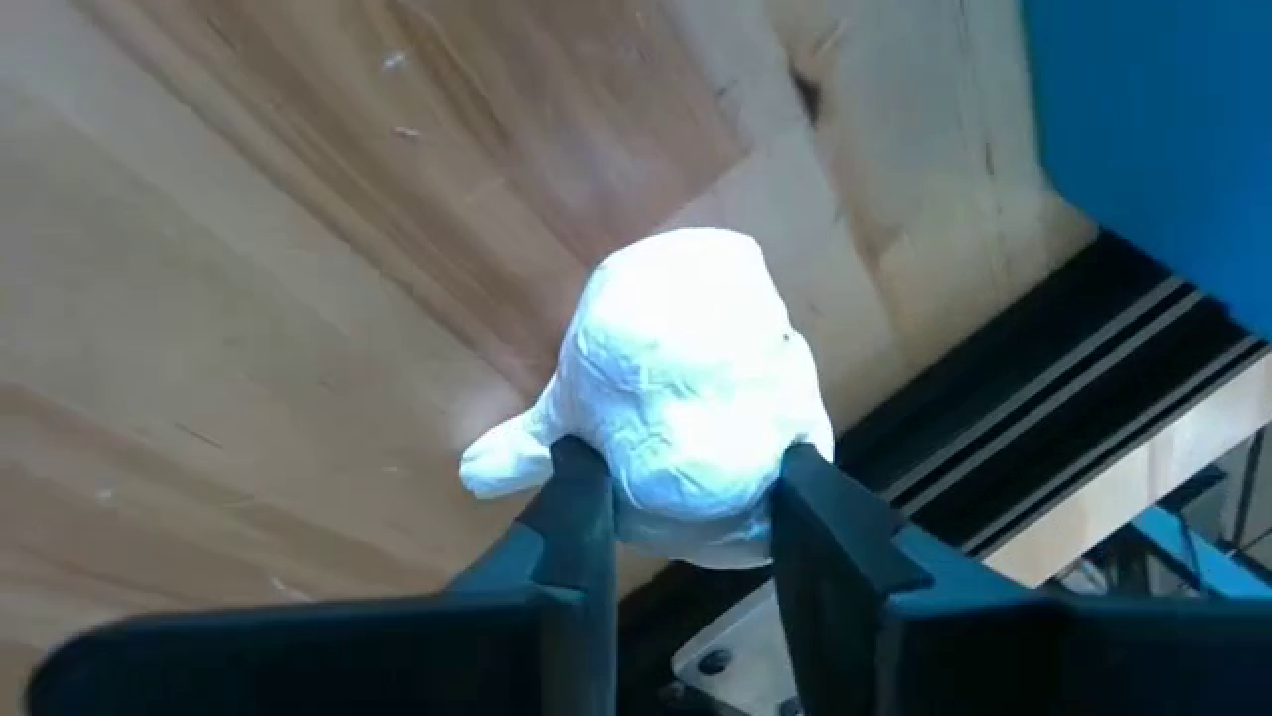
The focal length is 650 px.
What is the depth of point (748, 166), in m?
0.129
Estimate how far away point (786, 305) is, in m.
0.152
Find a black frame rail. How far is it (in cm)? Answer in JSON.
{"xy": [1034, 400], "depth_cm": 18.6}
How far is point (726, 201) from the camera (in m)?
0.132
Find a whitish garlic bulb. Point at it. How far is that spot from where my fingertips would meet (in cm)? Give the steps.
Where the fingertips would meet: at (709, 472), depth ≈ 10.9 cm
Whitish garlic bulb: at (686, 388), depth ≈ 9.4 cm
Ahead = object depth − fingertip depth = 9.4 − 10.9 = -1.5 cm
Right of the fingertips ≈ -0.5 cm
Down from the fingertips ≈ -1.5 cm
Straight-line distance = √(ahead² + right² + down²) = √((-1.5)² + (-0.5)² + (-1.5)²) = 2.2 cm
